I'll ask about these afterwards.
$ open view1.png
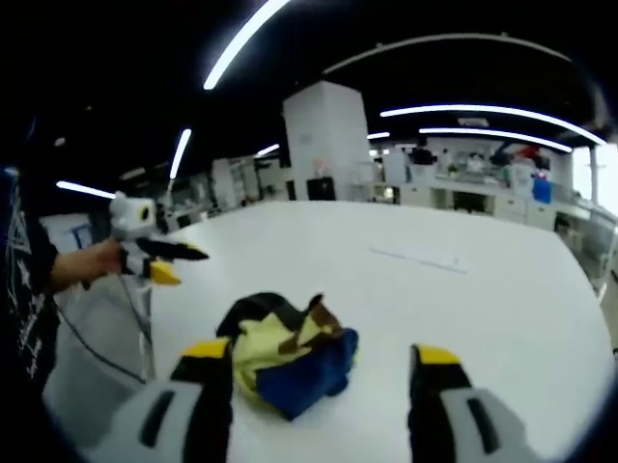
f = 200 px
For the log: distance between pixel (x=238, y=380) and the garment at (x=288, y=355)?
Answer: 6 centimetres
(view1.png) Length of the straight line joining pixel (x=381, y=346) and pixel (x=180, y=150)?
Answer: 565 centimetres
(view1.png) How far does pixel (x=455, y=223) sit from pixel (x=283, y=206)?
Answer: 120 centimetres
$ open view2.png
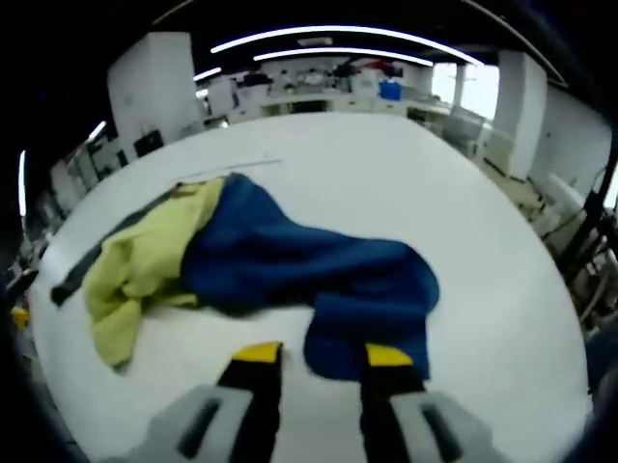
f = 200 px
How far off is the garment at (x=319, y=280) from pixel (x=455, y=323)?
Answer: 12 centimetres
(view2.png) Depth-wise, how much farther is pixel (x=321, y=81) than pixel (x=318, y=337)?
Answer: 394 centimetres
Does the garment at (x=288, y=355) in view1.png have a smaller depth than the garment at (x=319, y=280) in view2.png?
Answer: No
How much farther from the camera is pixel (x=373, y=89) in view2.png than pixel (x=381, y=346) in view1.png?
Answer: 139 centimetres
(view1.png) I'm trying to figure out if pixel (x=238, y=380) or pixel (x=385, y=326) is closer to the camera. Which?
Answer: Pixel (x=238, y=380)
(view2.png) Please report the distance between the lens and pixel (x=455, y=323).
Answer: 13 centimetres
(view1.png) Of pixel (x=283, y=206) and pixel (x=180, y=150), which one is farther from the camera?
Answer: Pixel (x=180, y=150)
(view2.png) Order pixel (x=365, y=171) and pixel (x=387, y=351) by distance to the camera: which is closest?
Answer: Pixel (x=387, y=351)
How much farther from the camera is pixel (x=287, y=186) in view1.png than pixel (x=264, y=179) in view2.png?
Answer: 333 centimetres
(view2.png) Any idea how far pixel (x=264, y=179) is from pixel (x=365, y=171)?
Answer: 16 centimetres
